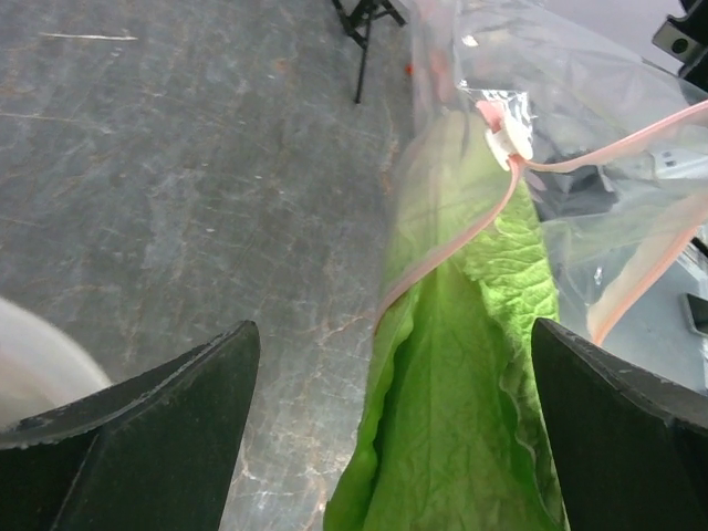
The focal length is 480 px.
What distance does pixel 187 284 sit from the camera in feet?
1.236

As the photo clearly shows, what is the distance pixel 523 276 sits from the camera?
0.561 feet

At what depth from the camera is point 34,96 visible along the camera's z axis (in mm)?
373

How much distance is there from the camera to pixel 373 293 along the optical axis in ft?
1.504

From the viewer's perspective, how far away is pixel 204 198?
40.9cm

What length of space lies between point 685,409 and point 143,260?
0.362m

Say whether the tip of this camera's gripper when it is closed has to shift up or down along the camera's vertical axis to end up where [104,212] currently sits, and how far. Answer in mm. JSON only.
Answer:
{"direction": "up", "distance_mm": 57}

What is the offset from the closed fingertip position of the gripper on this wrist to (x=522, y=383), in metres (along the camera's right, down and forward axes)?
(0.039, 0.017, -0.008)

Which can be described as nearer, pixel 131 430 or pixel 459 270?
pixel 131 430

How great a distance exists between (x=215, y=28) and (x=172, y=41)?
0.167 feet

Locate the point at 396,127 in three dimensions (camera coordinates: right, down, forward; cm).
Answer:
(5.1, -16.2, 56.2)

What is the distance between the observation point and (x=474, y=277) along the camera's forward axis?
0.167 metres

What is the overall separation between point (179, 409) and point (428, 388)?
0.076 meters

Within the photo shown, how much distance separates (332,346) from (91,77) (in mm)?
291

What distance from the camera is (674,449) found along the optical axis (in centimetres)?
6.6

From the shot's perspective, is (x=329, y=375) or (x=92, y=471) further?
(x=329, y=375)

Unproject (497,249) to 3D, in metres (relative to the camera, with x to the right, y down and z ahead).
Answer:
(0.054, -0.006, 0.174)

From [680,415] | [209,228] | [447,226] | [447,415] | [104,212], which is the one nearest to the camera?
[680,415]

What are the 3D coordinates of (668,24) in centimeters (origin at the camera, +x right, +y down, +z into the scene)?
(12.9, -9.9, 18.4)

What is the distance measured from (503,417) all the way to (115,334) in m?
0.291

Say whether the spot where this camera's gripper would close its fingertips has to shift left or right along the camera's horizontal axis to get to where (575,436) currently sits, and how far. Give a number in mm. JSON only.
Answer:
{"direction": "right", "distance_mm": 38}

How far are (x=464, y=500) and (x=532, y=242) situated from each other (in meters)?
0.098

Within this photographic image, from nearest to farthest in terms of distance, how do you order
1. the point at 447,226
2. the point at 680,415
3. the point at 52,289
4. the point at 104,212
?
the point at 680,415 → the point at 447,226 → the point at 52,289 → the point at 104,212

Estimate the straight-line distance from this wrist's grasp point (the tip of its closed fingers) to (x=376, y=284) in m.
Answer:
0.316

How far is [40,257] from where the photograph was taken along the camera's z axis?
33.7 cm

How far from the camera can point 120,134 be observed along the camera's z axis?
394mm

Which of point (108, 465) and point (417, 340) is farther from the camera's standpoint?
point (417, 340)
